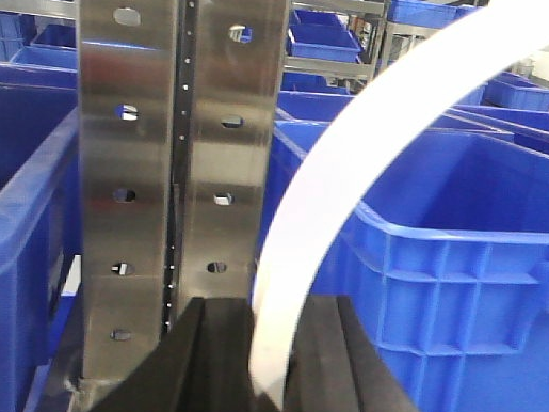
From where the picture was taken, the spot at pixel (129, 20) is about 25.0 centimeters away.
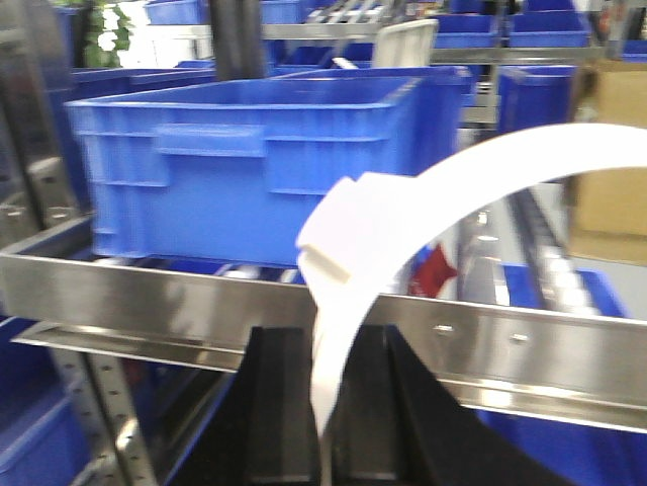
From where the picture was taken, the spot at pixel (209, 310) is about 50.9 centimeters away.
